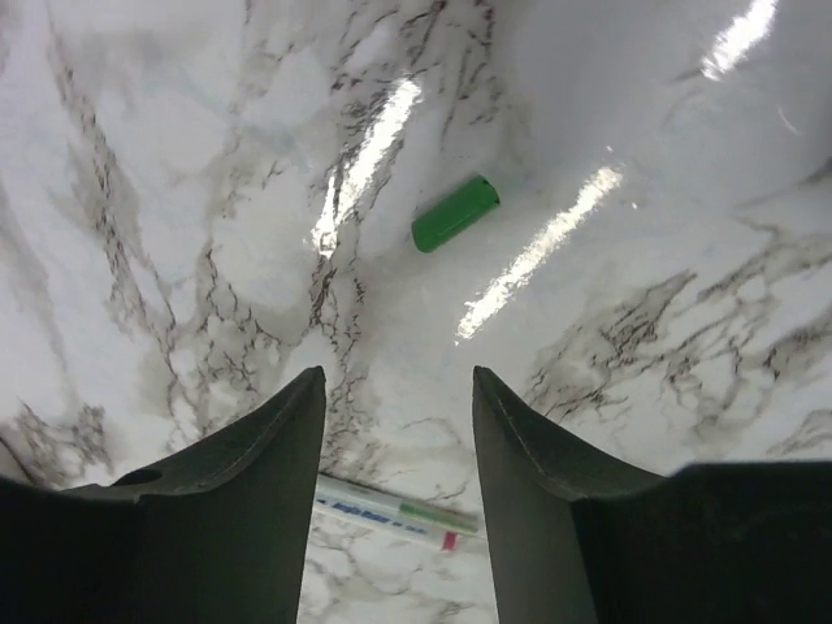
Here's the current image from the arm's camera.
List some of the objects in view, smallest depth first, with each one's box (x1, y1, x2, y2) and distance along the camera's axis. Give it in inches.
- green cylinder: [411, 176, 499, 254], 6.6 in
- white marker pen: [316, 474, 480, 537], 11.3 in
- white marker pen: [315, 493, 458, 551], 11.4 in

